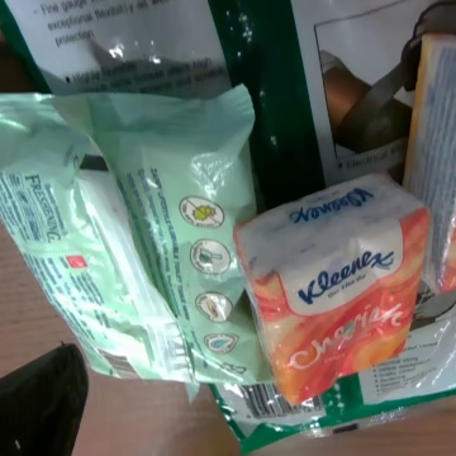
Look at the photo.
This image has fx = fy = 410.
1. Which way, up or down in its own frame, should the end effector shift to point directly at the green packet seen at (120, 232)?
up
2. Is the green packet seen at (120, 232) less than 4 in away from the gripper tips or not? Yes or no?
yes
